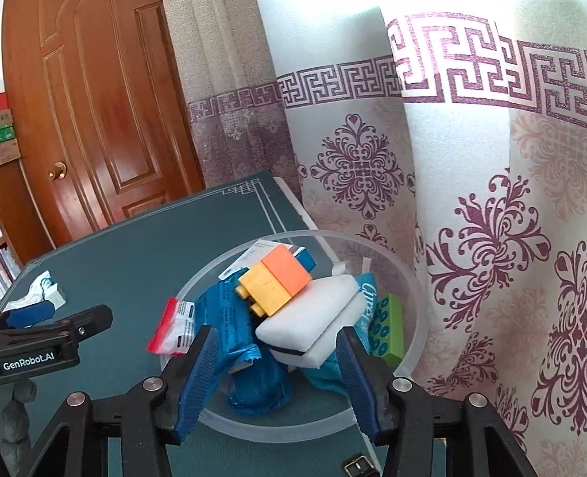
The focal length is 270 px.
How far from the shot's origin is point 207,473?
12.7 cm

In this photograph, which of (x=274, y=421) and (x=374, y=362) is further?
(x=274, y=421)

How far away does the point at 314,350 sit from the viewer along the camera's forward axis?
0.136 meters

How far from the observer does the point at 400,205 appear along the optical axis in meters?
0.321

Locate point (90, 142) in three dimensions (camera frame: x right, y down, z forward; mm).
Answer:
(-734, -375, 754)

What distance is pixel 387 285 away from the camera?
0.808ft

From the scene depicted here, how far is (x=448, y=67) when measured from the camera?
96 millimetres

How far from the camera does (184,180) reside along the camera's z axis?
36.77 inches

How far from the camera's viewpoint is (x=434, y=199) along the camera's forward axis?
13.7 cm

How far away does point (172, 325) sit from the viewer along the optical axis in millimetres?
196

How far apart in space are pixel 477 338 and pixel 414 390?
20.8cm

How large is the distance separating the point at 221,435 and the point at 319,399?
7.8cm

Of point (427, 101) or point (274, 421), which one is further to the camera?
point (274, 421)

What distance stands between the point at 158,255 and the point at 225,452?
0.335 meters

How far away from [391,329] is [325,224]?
252mm

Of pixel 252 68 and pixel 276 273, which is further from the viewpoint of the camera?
pixel 252 68

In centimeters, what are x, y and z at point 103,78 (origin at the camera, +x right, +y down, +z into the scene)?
(-66.0, -59.5, 67.4)

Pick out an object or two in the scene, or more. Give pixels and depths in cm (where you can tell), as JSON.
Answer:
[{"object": "blue packet", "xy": [230, 314], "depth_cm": 17.1}, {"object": "red-and-clear pouch", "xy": [175, 325]}, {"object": "white packet", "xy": [35, 292]}, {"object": "white sponge", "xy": [306, 323], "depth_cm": 14.3}, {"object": "green brick", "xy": [388, 327], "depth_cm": 18.4}, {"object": "clear bowl", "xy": [416, 279]}]
